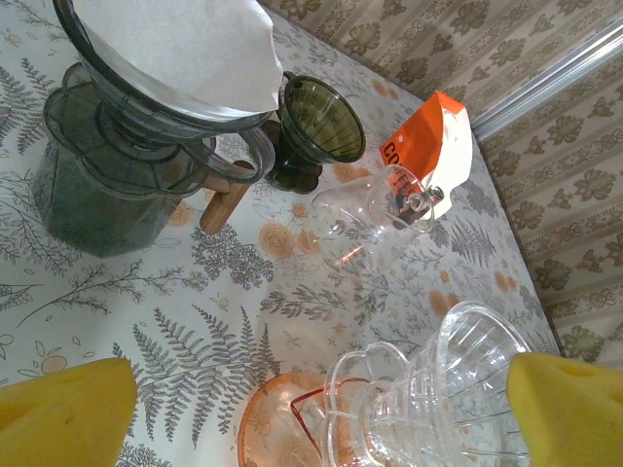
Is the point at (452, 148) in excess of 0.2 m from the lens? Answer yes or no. yes
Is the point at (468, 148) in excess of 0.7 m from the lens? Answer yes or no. no
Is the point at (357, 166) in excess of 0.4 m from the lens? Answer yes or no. yes
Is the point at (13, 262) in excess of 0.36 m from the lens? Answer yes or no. no
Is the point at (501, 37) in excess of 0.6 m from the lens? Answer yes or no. yes
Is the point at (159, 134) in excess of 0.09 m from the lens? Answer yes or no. yes
